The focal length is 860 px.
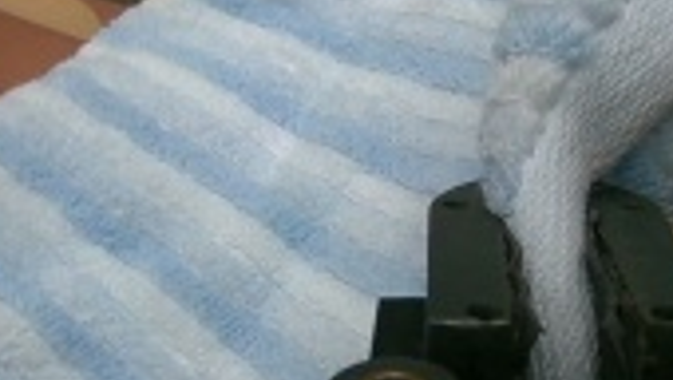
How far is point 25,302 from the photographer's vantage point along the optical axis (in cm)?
13.7

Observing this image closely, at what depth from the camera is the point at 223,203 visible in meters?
0.150

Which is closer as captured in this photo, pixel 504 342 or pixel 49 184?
pixel 504 342

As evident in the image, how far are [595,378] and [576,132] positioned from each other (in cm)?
3.0

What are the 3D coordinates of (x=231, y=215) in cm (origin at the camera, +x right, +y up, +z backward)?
(-1.7, -0.4, -14.7)

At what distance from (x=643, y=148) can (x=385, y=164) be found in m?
0.048

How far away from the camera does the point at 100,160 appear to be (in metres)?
0.160

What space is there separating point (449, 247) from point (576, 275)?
14 mm

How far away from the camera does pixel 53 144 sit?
16.2 cm

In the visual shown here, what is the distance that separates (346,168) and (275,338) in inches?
1.45

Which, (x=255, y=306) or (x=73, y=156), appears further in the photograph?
(x=73, y=156)

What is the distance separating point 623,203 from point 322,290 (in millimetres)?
49

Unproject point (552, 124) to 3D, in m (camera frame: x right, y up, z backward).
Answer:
(0.026, 0.008, -0.100)

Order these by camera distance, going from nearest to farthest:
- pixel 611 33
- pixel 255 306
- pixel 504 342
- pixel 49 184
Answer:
pixel 504 342 → pixel 611 33 → pixel 255 306 → pixel 49 184

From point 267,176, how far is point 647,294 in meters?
0.087

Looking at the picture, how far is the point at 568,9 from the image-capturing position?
4.13 inches

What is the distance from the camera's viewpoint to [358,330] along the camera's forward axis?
0.120 meters

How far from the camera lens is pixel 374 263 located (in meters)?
0.130

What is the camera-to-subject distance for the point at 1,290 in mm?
138

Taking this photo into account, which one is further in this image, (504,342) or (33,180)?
(33,180)

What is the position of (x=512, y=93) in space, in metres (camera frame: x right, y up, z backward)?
(0.022, 0.012, -0.106)

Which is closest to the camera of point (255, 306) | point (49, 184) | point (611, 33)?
point (611, 33)

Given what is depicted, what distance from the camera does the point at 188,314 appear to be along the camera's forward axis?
0.133 metres
